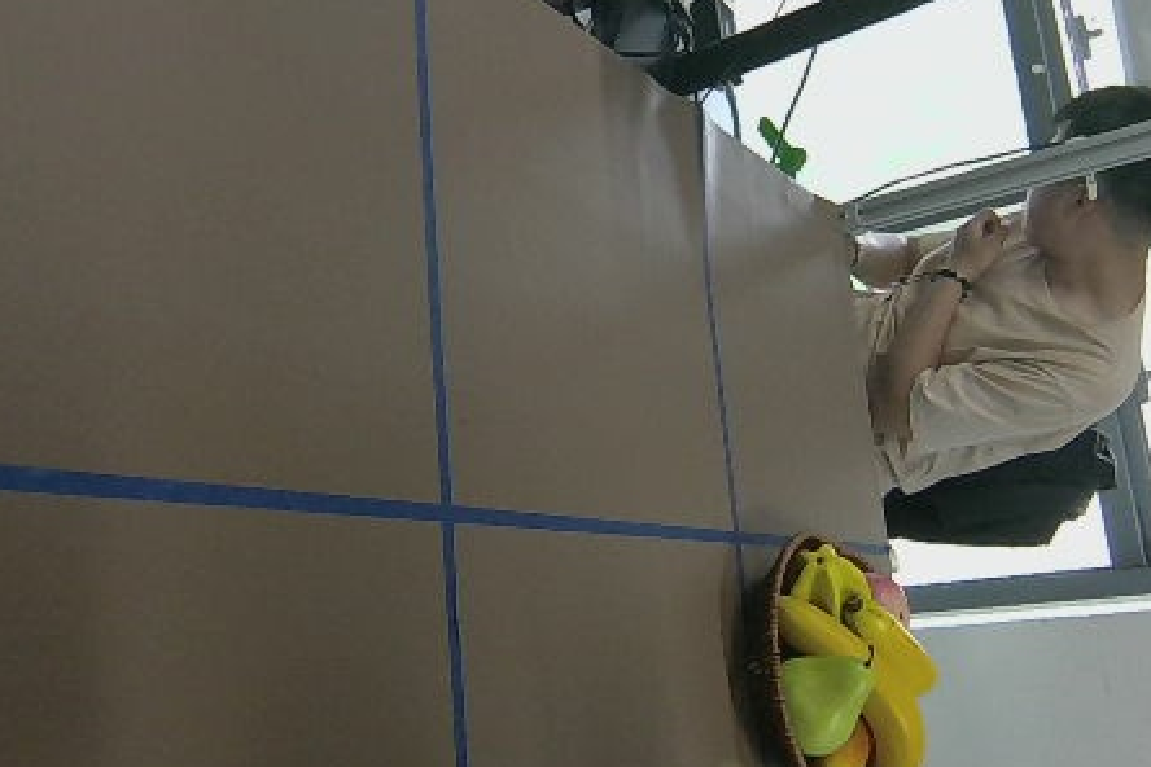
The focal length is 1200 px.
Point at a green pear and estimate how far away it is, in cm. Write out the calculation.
Position in the image: (823, 687)
Endpoints: (828, 656), (828, 752)
Size in pixels = 752 − 656 = 96 px
Real size ≈ 7.4 cm
Distance = focal length × real size / size in pixels = 1200 × 7.4 / 96 = 92.5 cm
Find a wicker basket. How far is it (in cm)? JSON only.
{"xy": [760, 605], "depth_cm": 101.2}
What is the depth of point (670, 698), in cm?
87.3
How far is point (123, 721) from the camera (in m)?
0.497
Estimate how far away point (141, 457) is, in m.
0.529
